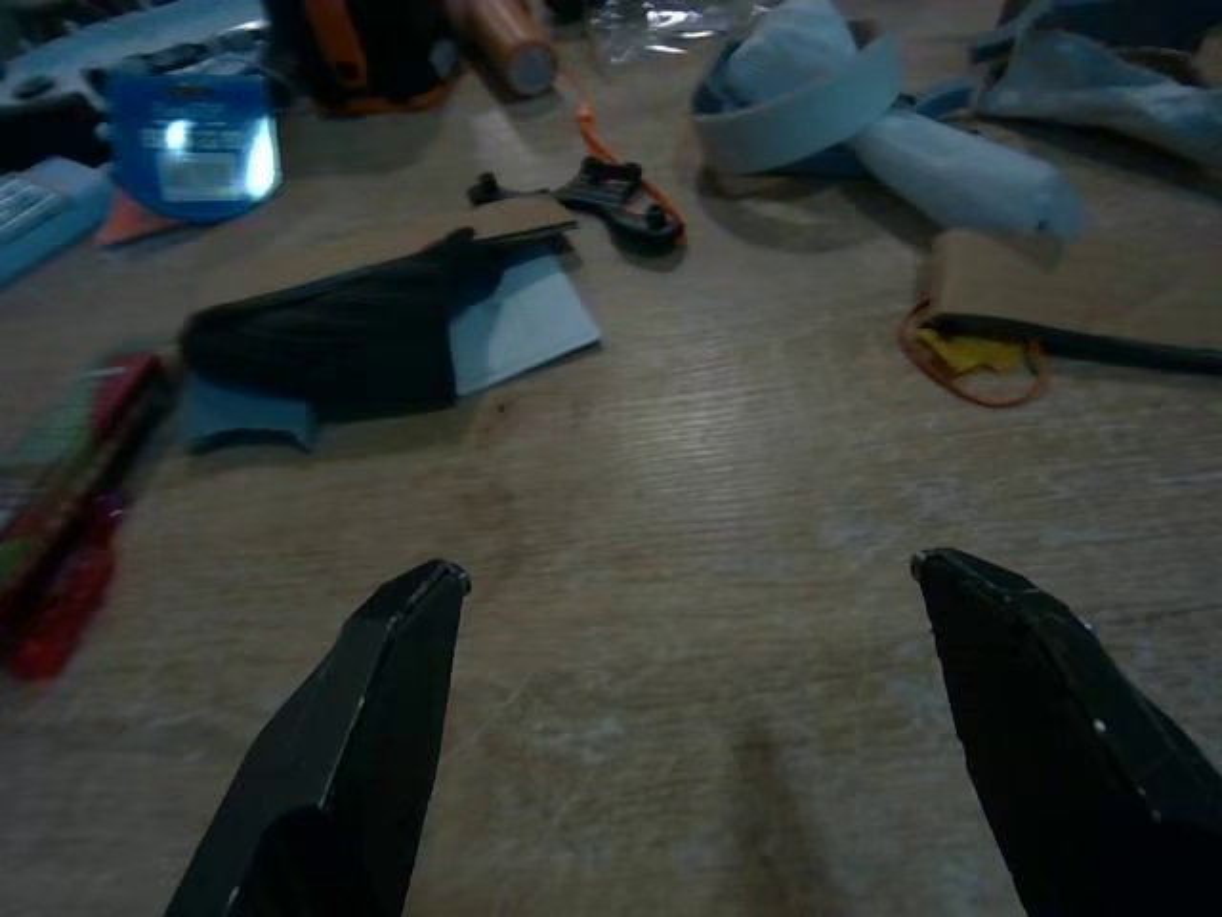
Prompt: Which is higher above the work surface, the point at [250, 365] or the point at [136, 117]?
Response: the point at [136, 117]

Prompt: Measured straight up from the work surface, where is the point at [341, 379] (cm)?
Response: 1.6 cm

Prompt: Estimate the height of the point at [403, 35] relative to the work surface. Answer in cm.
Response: 3.7 cm

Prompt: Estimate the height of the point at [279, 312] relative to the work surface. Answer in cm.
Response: 3.0 cm

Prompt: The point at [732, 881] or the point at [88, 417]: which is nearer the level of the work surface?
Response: the point at [732, 881]

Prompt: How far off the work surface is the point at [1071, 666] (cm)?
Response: 9.7 cm

